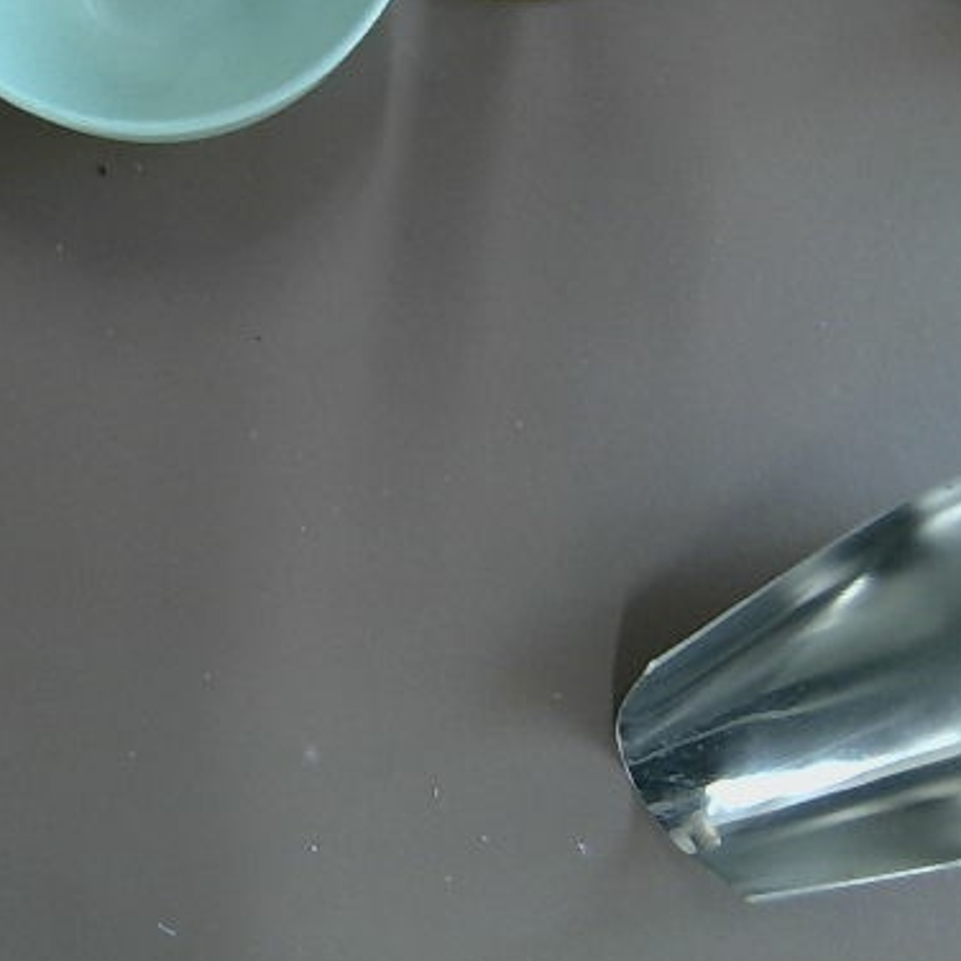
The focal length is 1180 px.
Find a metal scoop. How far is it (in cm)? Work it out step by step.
Position in the image: (916, 706)
Endpoints: (861, 530), (924, 870)
Span in pixels = √((924 − 861)² + (870 − 530)²) = 346 px
Actual span ≈ 9.3 cm
Depth = focal length × actual span / span in pixels = 1180 × 9.3 / 346 = 31.7 cm
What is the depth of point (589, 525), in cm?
33.3
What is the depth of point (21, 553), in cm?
33.2
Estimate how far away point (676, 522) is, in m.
0.334
